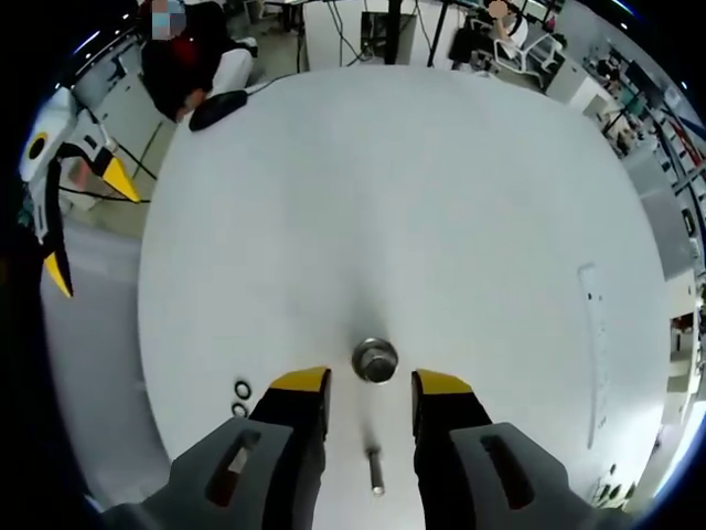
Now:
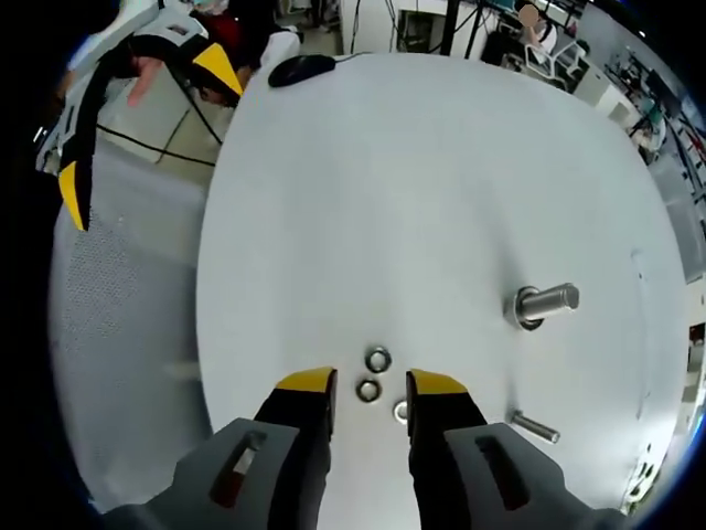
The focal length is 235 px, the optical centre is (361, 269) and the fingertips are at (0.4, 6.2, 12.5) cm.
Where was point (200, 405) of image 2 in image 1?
[148, 412]
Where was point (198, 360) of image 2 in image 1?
[144, 376]
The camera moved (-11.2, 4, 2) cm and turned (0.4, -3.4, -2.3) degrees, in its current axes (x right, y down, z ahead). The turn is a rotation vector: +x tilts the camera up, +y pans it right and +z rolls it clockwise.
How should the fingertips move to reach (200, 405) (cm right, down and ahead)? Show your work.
In image 1: (148, 412)
Lens distortion: too large to triangulate
Depth by eye ~ 14.8 cm
Right of the camera ~ -14.7 cm
Down from the camera ~ 12.4 cm
From the fingertips = (right, down, depth) - fingertips = (-14.7, 12.4, 14.8) - (0.4, 6.2, 12.5) = (-15.1, 6.2, 2.3) cm
Would closing now pinch that exact spot? no
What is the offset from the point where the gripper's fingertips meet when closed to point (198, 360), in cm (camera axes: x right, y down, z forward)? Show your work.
In image 1: (144, 376)
Lens distortion: too large to triangulate
Depth by eye ~ 16.1 cm
Right of the camera ~ -14.7 cm
Down from the camera ~ 8.1 cm
From the fingertips = (right, down, depth) - fingertips = (-14.7, 8.1, 16.1) - (0.4, 6.2, 12.5) = (-15.1, 1.9, 3.6) cm
Would closing now pinch that exact spot? no
